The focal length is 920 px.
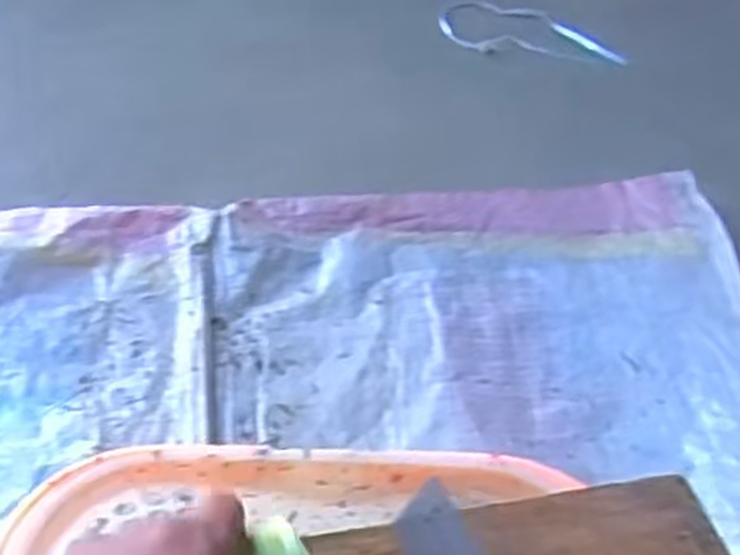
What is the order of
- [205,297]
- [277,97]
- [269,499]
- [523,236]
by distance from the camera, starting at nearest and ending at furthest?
[269,499]
[205,297]
[523,236]
[277,97]

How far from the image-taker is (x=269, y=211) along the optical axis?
3.558 ft

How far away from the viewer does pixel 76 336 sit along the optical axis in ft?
3.089

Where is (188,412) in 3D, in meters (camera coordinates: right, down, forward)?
(-0.177, 0.132, 0.895)

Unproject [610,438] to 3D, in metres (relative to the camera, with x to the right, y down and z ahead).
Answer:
(0.238, 0.160, 0.942)

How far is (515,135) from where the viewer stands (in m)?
1.277

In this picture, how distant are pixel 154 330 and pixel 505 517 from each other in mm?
502

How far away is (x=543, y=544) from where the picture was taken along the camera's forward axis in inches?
22.59

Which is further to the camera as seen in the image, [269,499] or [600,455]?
[600,455]

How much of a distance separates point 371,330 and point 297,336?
8.1 cm

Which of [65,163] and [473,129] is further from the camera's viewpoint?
[473,129]

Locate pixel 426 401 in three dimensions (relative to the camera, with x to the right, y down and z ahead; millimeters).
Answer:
(56, 124, 941)

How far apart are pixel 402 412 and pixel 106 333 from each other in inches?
12.50

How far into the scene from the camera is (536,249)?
110.4 centimetres

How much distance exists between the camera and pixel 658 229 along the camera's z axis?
1.107 meters

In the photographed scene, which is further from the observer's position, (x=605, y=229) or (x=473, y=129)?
(x=473, y=129)

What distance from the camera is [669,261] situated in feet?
3.546

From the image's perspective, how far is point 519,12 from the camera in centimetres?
143.9

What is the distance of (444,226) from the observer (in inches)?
43.99

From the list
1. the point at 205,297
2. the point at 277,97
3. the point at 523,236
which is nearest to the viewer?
the point at 205,297

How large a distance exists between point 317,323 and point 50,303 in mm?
285

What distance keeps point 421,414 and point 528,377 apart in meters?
0.132

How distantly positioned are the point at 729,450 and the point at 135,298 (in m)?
0.615
